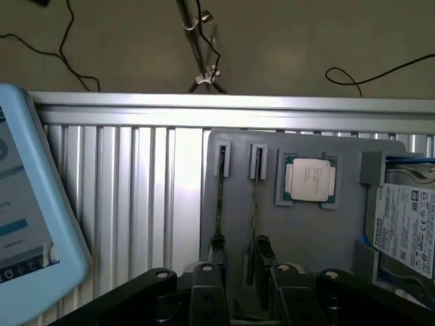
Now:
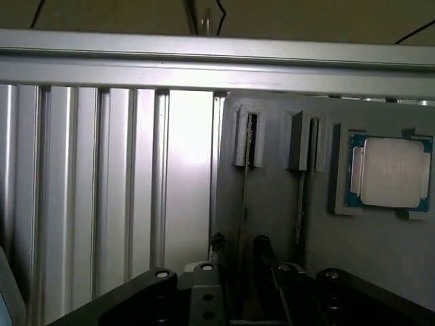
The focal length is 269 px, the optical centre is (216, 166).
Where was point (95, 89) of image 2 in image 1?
[130, 128]
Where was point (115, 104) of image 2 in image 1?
[142, 138]
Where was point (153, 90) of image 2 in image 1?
[165, 128]
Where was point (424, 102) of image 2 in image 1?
[339, 134]
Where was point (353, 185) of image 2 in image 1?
[287, 187]
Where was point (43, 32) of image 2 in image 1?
[98, 94]
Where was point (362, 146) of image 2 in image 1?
[292, 163]
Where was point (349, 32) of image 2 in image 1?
[345, 42]
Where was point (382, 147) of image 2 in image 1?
[303, 164]
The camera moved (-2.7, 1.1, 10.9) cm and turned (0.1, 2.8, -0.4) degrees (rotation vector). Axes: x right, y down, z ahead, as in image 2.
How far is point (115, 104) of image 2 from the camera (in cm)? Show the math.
In image 1: (142, 138)
Lens distortion: small
With the camera's turn undone = (142, 138) rotated by (-0.1, -2.8, 0.4) degrees = (128, 137)
Shift in y = 137 - 104 = 33 px
Pixels from centre = 137 - 166 = -29 px
Depth = (focal length · move down - pixels from centre · move ahead) / shift = (269 · 1.1 - (-29) · 10.9) / 33 = (295.9 - (-316.1)) / 33 = 612 / 33 = 18.5 cm
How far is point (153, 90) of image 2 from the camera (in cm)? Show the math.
In image 1: (165, 128)
Lens distortion: small
With the camera's turn undone = (165, 128) rotated by (-0.1, -2.8, 0.4) degrees = (152, 128)
Shift in y = 128 - 90 = 38 px
Pixels from centre = 128 - 166 = -38 px
Depth = (focal length · move down - pixels from centre · move ahead) / shift = (269 · 1.1 - (-38) · 10.9) / 38 = (295.9 - (-414.2)) / 38 = 710.1 / 38 = 18.7 cm
